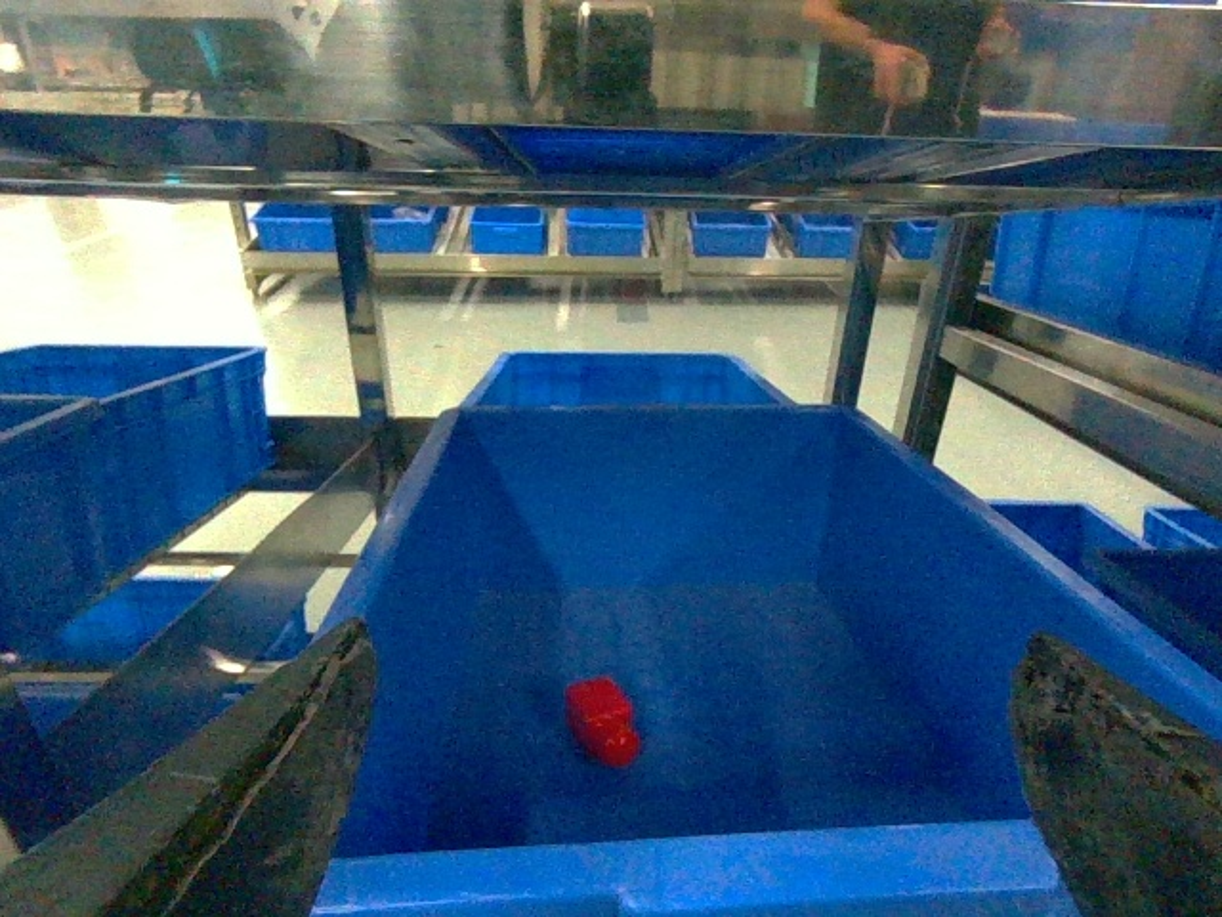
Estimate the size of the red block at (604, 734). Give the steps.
Real size ≈ 5.7 cm
Edge pixels: (593, 679), (612, 767)
Apparent size = √((612 − 593)² + (767 − 679)²) = 90 px
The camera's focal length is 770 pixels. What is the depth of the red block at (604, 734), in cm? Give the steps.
Distance from the camera = focal length × real size ÷ apparent size = 770 × 5.7 ÷ 90 = 48.8 cm
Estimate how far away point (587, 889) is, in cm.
20.0
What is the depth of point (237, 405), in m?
0.977
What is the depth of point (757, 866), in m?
0.206
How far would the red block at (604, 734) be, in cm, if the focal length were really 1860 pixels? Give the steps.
Distance from the camera = focal length × real size ÷ apparent size = 1860 × 5.7 ÷ 90 = 117.8 cm
